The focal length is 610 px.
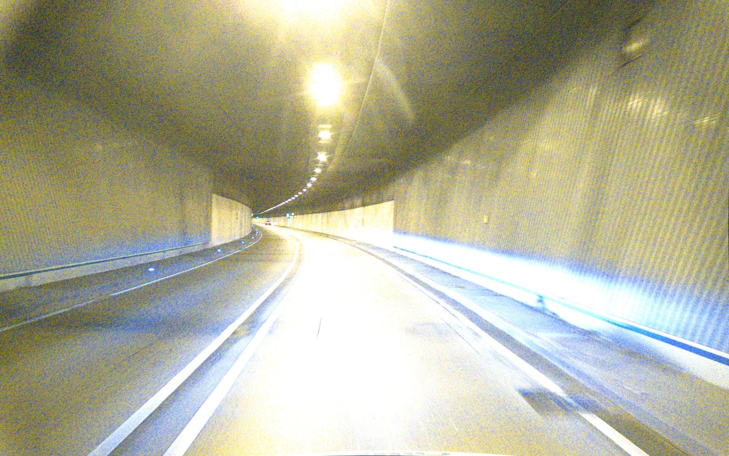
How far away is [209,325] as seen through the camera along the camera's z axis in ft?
29.7

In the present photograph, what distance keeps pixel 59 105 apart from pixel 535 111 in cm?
963

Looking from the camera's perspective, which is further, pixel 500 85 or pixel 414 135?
pixel 414 135

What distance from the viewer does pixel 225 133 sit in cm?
2405

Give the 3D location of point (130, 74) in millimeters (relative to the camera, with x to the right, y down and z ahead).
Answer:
(-5698, -3388, 14550)

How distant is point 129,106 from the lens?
17.2m

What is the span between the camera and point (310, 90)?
1638cm

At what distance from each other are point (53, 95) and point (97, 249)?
4.05 metres

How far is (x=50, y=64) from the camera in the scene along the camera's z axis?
12.3 metres

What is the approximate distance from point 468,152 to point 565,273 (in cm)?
781

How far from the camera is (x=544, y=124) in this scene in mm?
10680

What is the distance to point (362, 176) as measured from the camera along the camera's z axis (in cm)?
4717

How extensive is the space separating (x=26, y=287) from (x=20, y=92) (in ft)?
11.6

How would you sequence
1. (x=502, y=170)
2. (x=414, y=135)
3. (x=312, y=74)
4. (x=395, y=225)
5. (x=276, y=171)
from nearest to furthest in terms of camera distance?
1. (x=502, y=170)
2. (x=312, y=74)
3. (x=414, y=135)
4. (x=395, y=225)
5. (x=276, y=171)

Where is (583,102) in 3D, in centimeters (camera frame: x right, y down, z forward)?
(312, -170, 898)

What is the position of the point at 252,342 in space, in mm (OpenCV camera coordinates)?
(-1545, 1473, 8036)

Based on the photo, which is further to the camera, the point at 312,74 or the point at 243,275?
the point at 243,275

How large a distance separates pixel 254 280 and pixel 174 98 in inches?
210

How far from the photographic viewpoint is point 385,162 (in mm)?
35959

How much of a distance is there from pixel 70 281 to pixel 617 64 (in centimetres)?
1183

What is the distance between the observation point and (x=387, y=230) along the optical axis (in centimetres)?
3530

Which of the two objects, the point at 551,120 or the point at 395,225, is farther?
the point at 395,225

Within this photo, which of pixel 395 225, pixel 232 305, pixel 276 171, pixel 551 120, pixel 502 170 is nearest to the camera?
pixel 551 120
